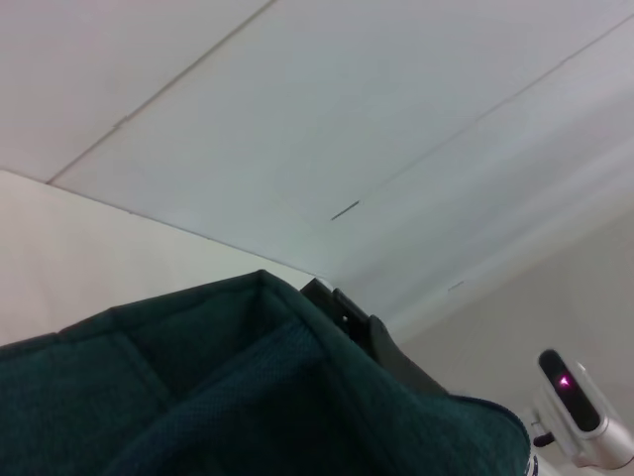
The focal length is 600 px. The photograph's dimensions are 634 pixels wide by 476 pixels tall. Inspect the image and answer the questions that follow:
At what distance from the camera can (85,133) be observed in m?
0.454

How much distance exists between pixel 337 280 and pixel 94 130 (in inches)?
24.19

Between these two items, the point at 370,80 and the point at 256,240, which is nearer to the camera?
the point at 370,80

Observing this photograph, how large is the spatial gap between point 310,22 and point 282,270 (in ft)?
1.433

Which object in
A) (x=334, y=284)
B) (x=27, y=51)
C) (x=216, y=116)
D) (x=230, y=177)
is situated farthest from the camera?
(x=334, y=284)

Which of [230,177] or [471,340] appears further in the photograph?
[471,340]

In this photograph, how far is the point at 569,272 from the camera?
1603 millimetres

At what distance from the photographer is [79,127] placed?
44.6cm

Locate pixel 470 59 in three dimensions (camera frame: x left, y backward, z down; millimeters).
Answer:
(-157, -600, -178)

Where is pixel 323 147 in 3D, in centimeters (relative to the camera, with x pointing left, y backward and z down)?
(-1.3, -62.0, -9.6)

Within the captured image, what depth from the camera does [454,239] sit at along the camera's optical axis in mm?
1106

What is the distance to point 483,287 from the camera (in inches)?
61.27

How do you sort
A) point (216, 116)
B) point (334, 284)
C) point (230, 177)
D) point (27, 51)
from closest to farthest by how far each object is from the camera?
point (27, 51) < point (216, 116) < point (230, 177) < point (334, 284)

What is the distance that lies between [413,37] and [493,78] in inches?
6.57

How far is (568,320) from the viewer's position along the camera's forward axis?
5.235 ft

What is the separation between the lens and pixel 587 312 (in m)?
1.586

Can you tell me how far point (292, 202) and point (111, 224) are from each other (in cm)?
22.7

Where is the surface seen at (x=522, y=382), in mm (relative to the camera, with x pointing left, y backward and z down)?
(-555, -1599, 372)

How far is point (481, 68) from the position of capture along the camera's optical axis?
2.051ft

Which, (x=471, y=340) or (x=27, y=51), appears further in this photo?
(x=471, y=340)

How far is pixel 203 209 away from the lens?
0.622m

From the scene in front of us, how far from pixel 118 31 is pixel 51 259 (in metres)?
0.168

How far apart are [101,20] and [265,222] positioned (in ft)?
1.192
